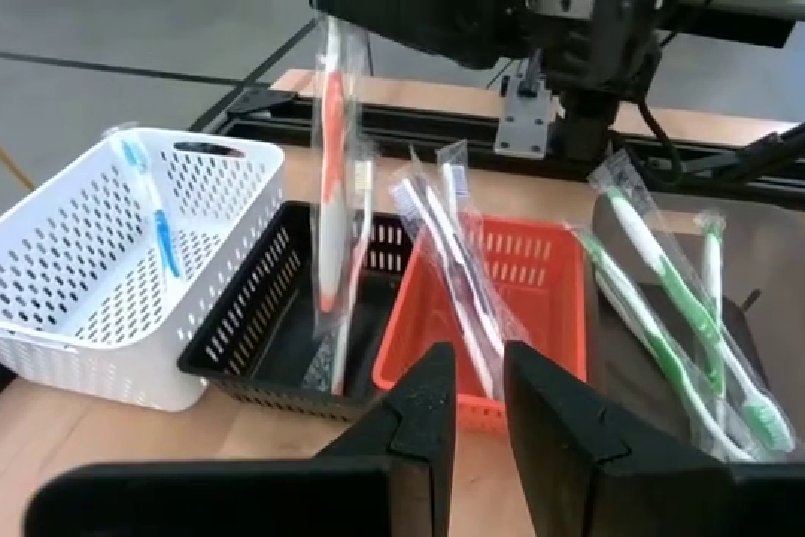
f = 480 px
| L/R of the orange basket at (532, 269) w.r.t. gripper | right |
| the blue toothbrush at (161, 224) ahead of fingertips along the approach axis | 24.0 centimetres |
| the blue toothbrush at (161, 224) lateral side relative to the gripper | left |
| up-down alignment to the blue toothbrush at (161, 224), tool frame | down by 3.0 centimetres |
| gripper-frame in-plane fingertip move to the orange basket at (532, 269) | right by 6.4 centimetres and down by 6.4 centimetres |
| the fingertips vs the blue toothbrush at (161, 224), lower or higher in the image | lower |
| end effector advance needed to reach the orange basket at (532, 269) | 24.2 centimetres |
